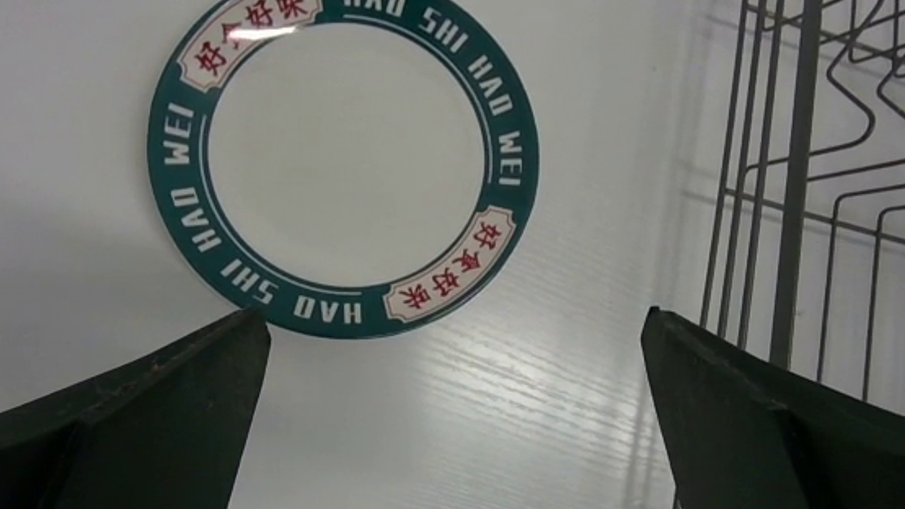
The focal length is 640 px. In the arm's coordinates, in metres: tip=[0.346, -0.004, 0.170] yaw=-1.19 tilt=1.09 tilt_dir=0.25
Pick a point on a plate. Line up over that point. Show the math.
Plate: at (346, 190)
Where the gripper would land: (382, 353)
Gap right in the image ≈ -0.019 m
Gap up in the image ≈ 0.077 m
Image right, in the arm's axes = (cos(yaw), sin(yaw)) = (cos(-1.19), sin(-1.19)) = (0.372, -0.928)
Image up, in the arm's axes = (-sin(yaw), cos(yaw)) = (0.928, 0.372)
Move = gap right · image right + gap up · image up = -0.019 · (0.372, -0.928) + 0.077 · (0.928, 0.372) = (0.064, 0.046) m
Target = tip + move = (0.346, -0.004) + (0.064, 0.046) = (0.410, 0.042) m
Distance to move = √(0.064² + 0.046²) = 0.079 m
Lined up already (within 0.02 m)? 0.079 ≥ 0.02, so no
